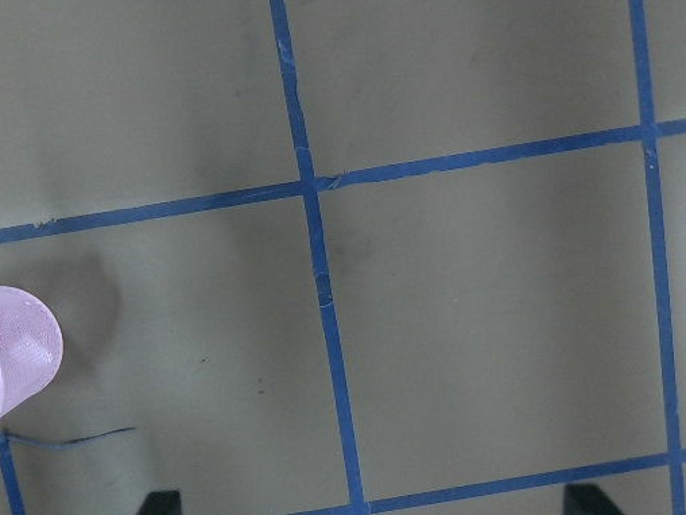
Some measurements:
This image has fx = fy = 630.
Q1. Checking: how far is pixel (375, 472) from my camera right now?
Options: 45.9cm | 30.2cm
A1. 45.9cm

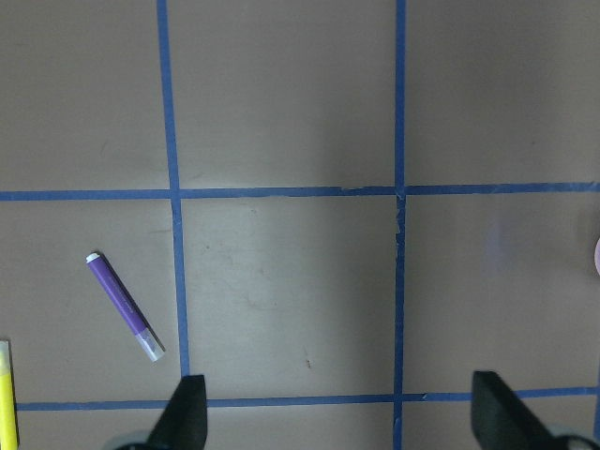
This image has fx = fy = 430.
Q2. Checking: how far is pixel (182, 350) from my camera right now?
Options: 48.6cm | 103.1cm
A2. 48.6cm

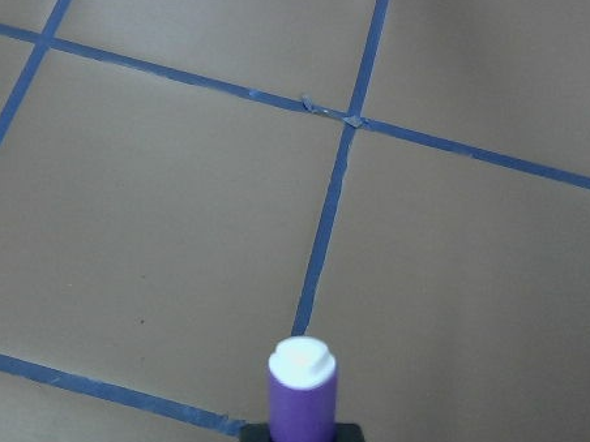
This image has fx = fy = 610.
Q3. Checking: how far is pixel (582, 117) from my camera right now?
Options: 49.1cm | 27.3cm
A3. 49.1cm

